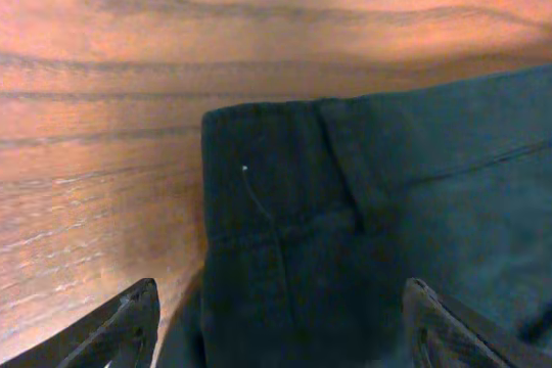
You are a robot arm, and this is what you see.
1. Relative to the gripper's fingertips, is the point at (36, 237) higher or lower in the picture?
Higher
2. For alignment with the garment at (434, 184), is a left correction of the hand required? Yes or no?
No
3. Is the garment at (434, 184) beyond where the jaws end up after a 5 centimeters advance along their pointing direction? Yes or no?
Yes
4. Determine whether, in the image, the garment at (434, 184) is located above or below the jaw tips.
Above
